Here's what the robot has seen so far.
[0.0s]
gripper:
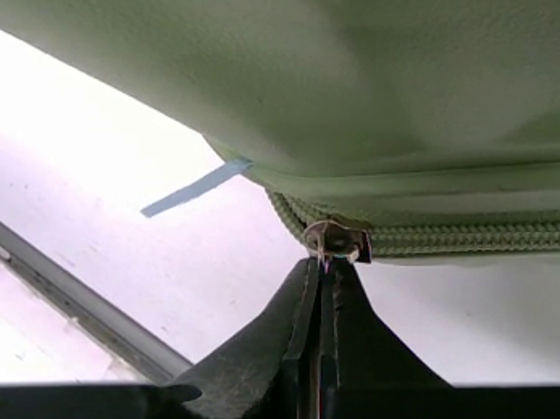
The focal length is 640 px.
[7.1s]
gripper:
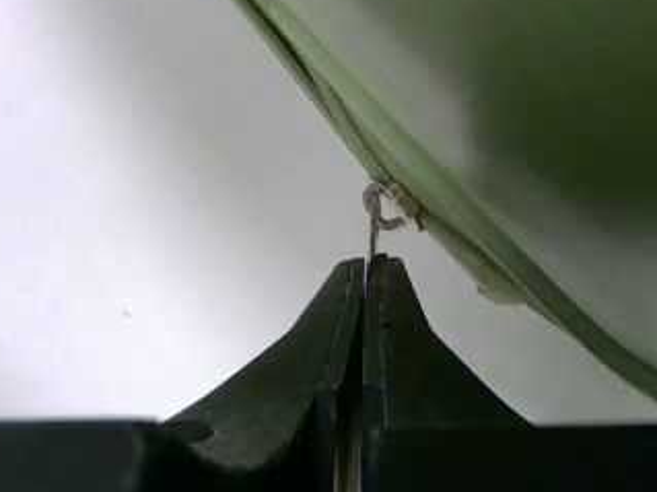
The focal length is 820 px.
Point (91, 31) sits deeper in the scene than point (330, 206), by 94 millimeters.
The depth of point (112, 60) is 390 millimeters.
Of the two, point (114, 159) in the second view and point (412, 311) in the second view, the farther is point (114, 159) in the second view.
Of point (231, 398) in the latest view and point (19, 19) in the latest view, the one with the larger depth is point (19, 19) in the latest view.
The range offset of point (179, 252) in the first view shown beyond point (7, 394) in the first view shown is 284 millimeters.
